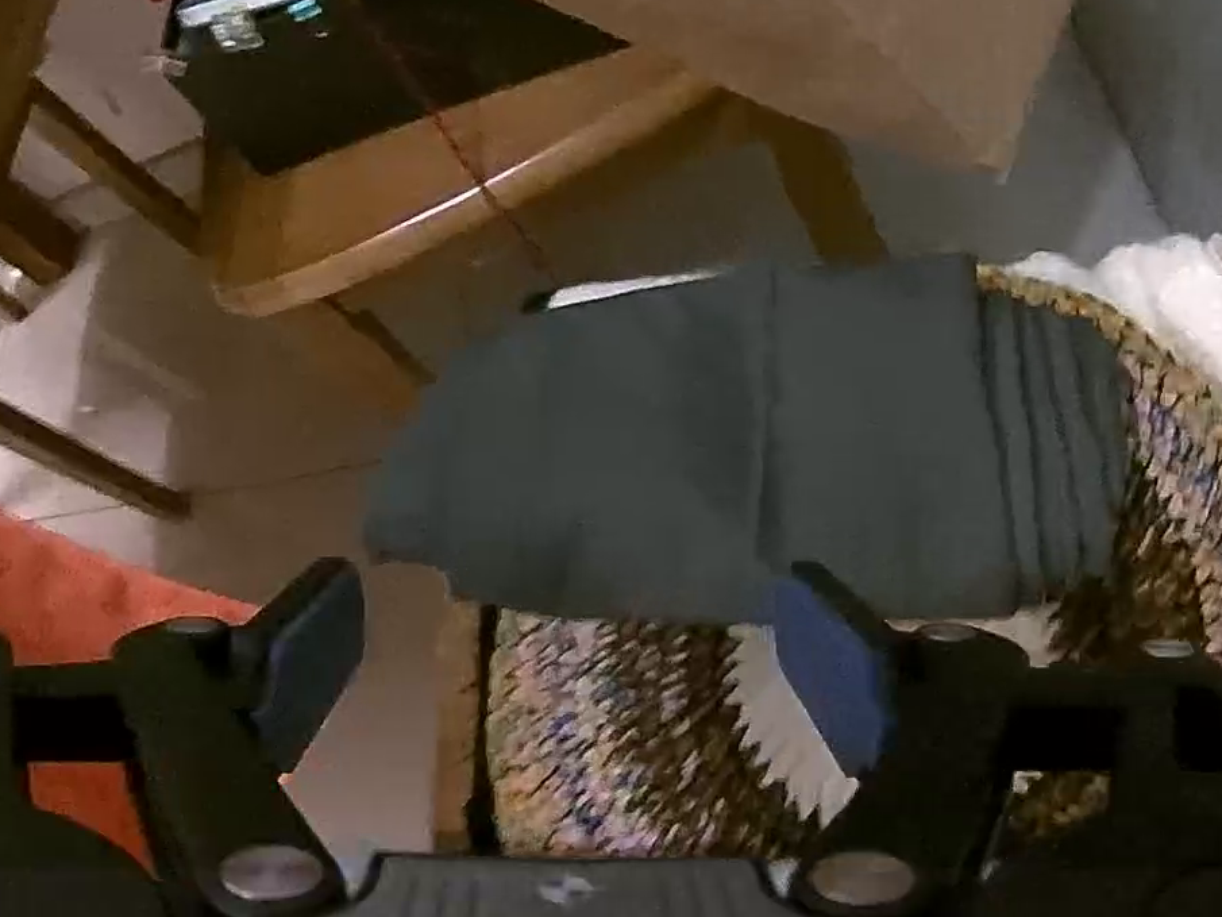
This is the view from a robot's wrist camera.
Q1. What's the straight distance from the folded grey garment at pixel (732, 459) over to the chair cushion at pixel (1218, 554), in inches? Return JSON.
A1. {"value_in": 8.0}

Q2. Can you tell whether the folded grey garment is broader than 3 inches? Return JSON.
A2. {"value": true}

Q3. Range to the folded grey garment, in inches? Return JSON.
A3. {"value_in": 14.9}

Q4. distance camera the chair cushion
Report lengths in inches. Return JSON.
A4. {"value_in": 13.1}

